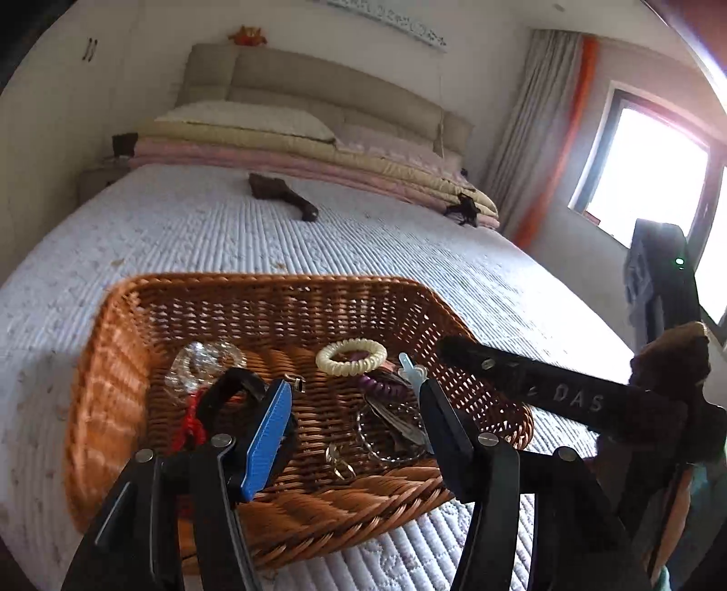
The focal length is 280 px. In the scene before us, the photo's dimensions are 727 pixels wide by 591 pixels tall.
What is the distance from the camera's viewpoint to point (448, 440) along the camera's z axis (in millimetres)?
81

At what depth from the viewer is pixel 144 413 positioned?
0.445 feet

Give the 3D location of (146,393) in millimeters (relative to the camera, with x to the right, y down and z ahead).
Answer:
(-146, 57, 147)

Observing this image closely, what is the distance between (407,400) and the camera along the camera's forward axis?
197 mm

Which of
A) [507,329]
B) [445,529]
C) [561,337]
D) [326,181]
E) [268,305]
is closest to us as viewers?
[445,529]

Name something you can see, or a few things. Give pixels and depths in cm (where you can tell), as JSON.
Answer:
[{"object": "black watch", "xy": [236, 391]}, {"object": "light blue hair clip", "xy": [411, 371], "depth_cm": 19.7}, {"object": "cream coil hair tie", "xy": [351, 356]}, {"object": "purple coil tie", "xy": [381, 388]}, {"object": "white quilted bedspread", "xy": [363, 237], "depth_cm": 55.5}, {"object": "window", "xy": [645, 182]}]

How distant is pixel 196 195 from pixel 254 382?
1.783ft

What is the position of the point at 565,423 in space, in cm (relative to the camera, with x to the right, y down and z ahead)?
(27.1, 14.6, 27.0)

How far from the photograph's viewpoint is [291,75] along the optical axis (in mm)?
1072

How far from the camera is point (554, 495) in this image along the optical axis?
0.168ft

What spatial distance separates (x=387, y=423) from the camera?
18.4 cm

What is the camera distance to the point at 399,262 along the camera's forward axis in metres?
0.499

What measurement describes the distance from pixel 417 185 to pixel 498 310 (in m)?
0.859

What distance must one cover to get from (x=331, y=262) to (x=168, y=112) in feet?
3.166

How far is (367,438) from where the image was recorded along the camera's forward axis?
177 millimetres

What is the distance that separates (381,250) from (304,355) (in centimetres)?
33.4

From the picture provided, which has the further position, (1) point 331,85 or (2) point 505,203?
(2) point 505,203
